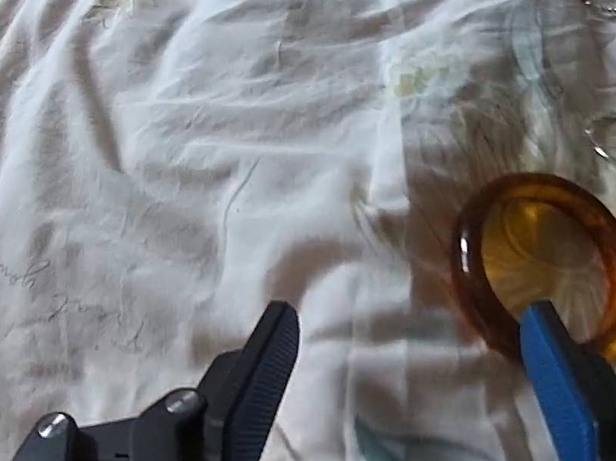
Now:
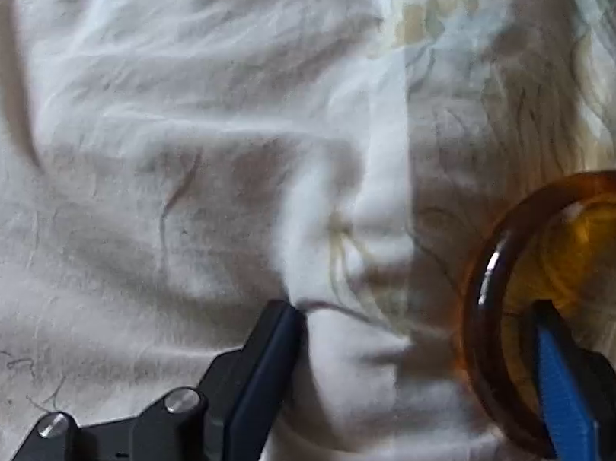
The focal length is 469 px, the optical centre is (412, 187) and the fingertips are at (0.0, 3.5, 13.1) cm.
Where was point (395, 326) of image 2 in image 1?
[400, 255]
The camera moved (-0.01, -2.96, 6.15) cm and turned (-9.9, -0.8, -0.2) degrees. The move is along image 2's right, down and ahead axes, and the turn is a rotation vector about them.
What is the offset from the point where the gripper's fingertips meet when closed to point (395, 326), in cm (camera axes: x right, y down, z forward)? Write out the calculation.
In image 1: (400, 255)
Lens distortion: small
Without the rotation = (400, 255) rotated by (9.9, 0.8, 0.2) degrees = (407, 173)
Disparity in y = 173 - 326 = -153 px
Pixels from centre = 173 - 187 = -14 px
Depth = (focal length * move down - pixels from centre * move ahead) / disparity = (469 * (-2.96) - (-14) * 6.15) / (-153) = (-1388.24 - (-86.1)) / (-153) = -1302.14 / (-153) = 8.5 cm
Right of the camera = (x - centre x) * depth / focal length = (395 - 412) * 8.5 / 469 = -0.3 cm
Down from the camera = (y - centre y) * depth / focal length = (326 - 187) * 8.5 / 469 = 2.5 cm
From the fingertips = (right, down, depth) - fingertips = (-0.3, 2.5, 8.5) - (0.0, 3.5, 13.1) = (-0.3, -1.0, -4.6) cm
Between the fingers? no
